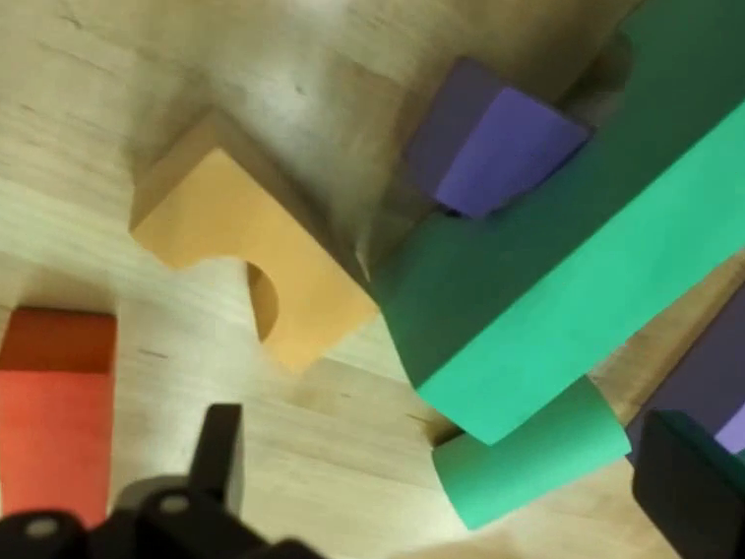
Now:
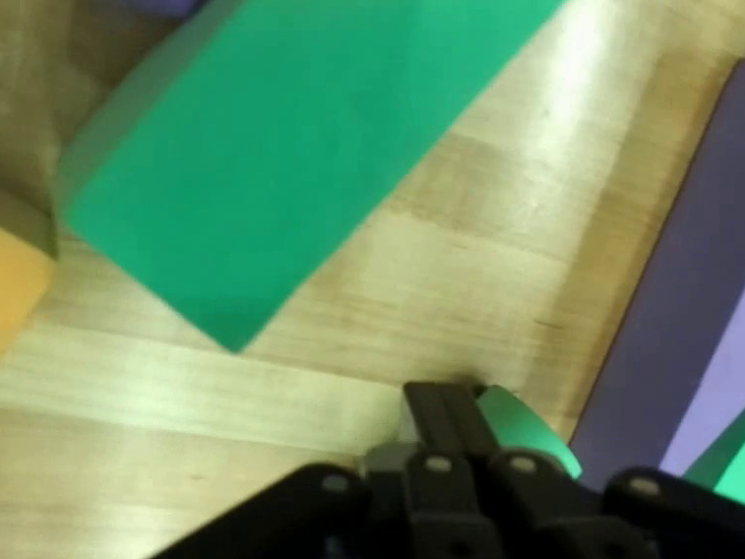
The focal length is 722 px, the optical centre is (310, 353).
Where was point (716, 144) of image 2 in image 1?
out of view
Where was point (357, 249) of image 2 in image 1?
hidden
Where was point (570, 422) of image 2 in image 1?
[634, 408]
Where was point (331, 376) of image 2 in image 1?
hidden
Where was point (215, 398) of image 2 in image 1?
[372, 344]
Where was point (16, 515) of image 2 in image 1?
[221, 397]
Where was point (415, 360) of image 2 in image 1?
hidden
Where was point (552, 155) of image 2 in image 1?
hidden
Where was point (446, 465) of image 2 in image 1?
on the gripper
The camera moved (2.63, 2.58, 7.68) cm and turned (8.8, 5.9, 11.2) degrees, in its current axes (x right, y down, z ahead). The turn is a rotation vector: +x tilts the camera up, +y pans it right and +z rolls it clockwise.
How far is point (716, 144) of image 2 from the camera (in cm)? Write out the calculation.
Match in image 1: out of view, so can't triangulate
Depth ≈ 22.7 cm
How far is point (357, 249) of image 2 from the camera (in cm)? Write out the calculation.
Match in image 1: hidden, so can't triangulate
Depth ≈ 20.8 cm
